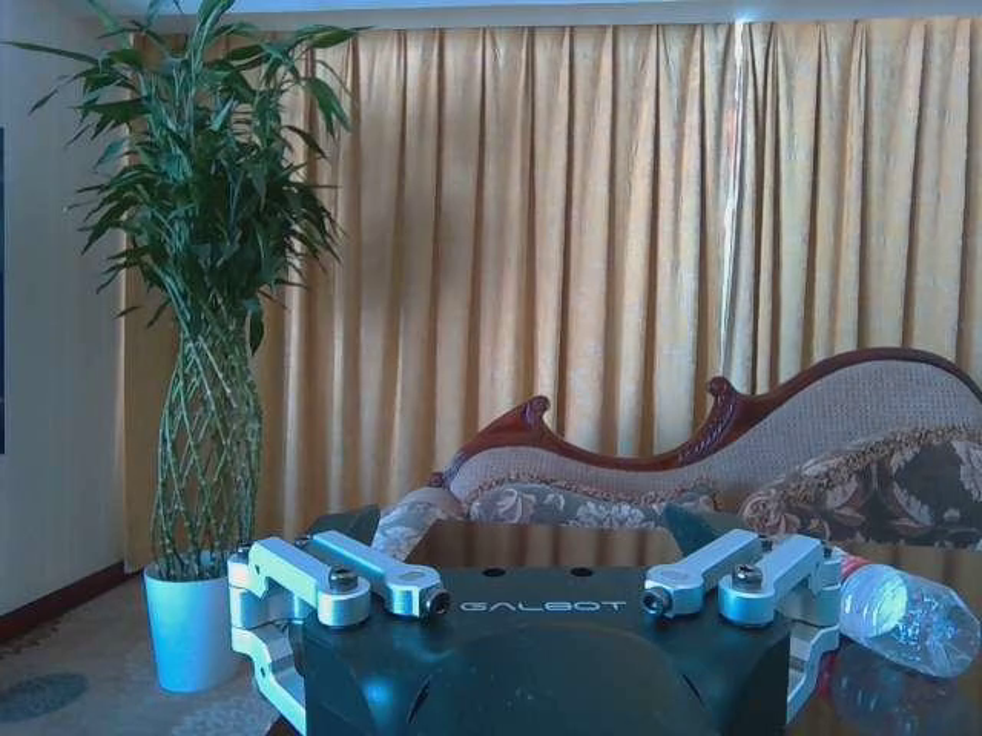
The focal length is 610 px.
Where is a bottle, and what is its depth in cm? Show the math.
Location: (909, 618)
Endpoints: (893, 663), (927, 578)
Span in the image = √((927 - 893)² + (663 - 578)²) = 92 px
True span ≈ 6.3 cm
Distance from the camera = focal length · true span / span in the image = 610 · 6.3 / 92 = 41.8 cm
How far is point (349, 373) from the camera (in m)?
2.505
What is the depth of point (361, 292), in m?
2.510
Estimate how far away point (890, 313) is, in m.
2.349
